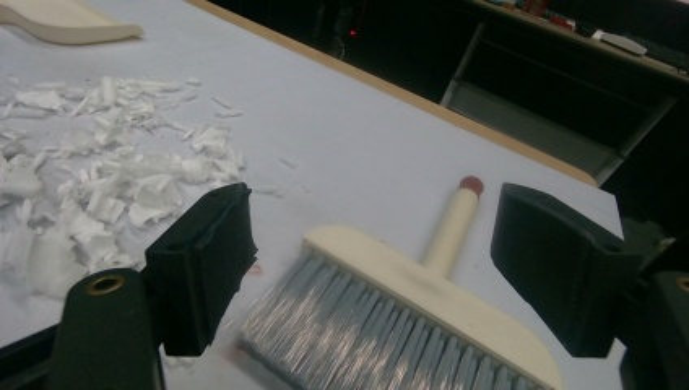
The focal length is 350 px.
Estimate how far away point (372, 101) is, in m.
0.45
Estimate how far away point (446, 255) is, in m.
0.26
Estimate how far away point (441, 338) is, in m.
0.20
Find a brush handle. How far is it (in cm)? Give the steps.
Position in the image: (439, 262)
Edges: (442, 219), (467, 231)
Size in the image = √((467 - 442)² + (231 - 219)²) = 28 px
Physical size ≈ 2.2 cm
Distance from the camera = focal length × physical size / size in the image = 350 × 2.2 / 28 = 27.5 cm
